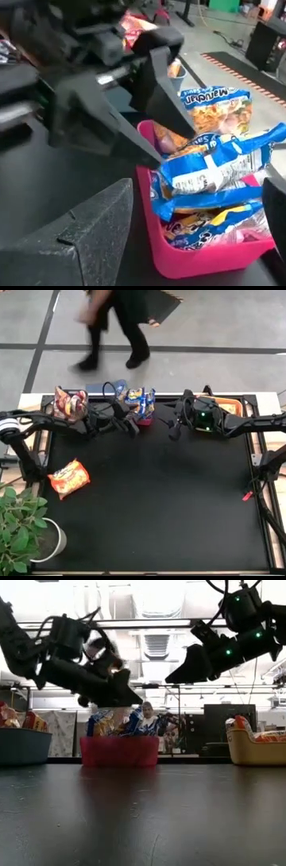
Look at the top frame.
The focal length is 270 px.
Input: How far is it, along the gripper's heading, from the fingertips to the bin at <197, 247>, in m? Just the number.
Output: 0.088
